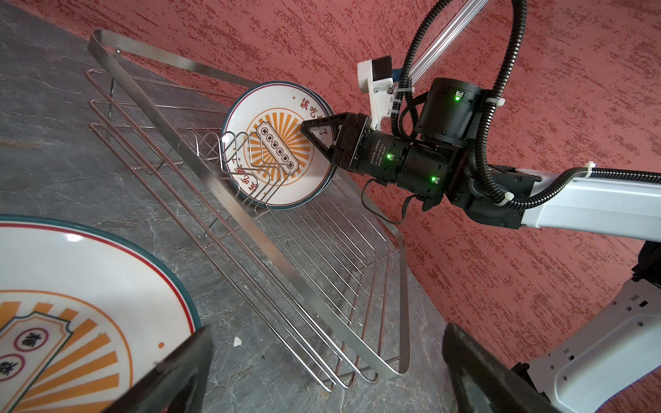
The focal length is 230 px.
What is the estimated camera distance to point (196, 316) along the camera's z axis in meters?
0.190

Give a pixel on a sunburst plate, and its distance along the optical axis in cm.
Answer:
(71,286), 15.8 cm

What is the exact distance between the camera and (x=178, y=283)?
196 mm

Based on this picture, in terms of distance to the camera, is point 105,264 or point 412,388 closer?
point 105,264

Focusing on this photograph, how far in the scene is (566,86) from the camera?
0.603m

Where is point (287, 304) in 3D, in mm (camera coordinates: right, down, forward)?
(-53, 122, 306)

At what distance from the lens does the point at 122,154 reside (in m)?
0.278

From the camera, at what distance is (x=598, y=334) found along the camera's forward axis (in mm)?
298

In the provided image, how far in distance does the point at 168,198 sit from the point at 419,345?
1.669ft

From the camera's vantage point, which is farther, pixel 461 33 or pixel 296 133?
pixel 461 33

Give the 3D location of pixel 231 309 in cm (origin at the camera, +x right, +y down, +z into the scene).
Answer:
(-10.4, 10.5, 25.1)

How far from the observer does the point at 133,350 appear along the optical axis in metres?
0.164

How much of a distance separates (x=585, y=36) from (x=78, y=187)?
1045mm

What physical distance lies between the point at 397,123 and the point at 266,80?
0.416 meters

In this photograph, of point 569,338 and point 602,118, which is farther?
point 602,118

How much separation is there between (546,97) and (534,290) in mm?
484

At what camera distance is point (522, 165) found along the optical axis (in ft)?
2.111

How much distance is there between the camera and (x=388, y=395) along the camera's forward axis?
329 mm
